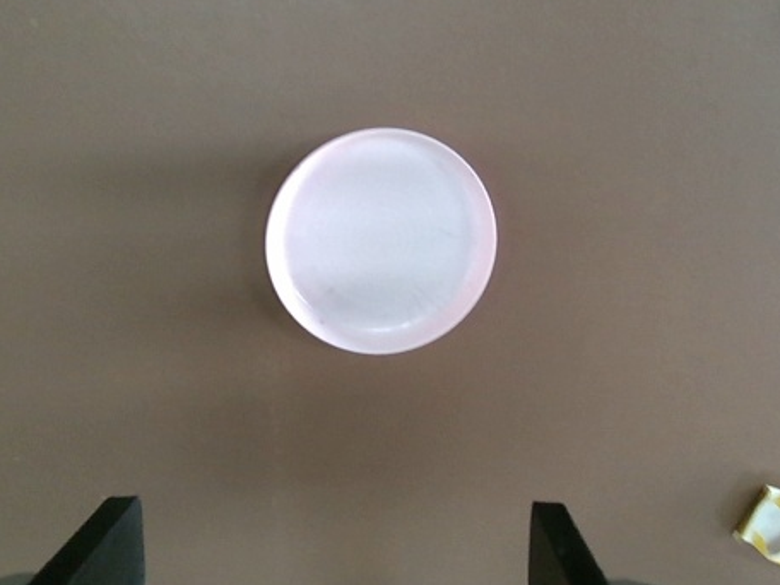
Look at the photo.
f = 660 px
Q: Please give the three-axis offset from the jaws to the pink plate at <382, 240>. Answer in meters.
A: Right 0.01 meters, then up 0.05 meters, then forward 0.39 meters
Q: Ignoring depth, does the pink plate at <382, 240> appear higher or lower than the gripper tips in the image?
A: Higher
